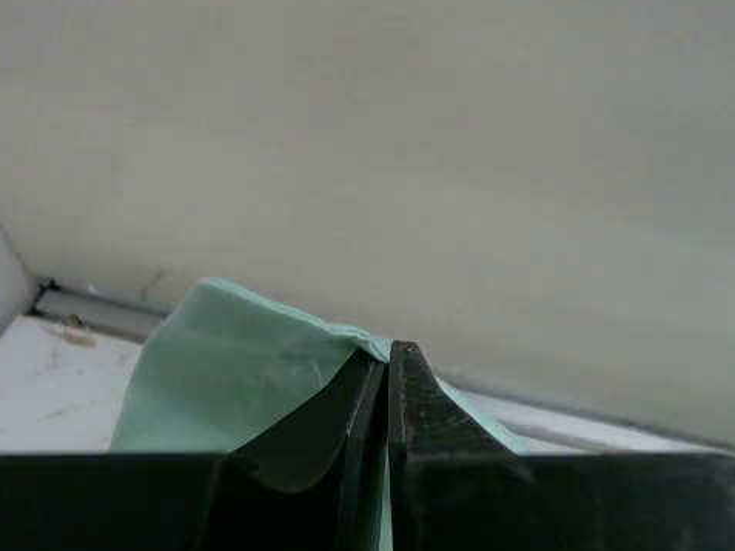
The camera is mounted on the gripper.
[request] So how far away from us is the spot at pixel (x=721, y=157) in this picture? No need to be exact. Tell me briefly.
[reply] Its depth is about 31 cm.
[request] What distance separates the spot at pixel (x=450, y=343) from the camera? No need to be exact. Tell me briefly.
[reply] Around 49 cm.
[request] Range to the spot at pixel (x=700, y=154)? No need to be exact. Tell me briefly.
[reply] Maybe 31 cm.
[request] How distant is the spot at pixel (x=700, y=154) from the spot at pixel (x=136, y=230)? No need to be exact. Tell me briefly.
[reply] Best guess: 39 cm.
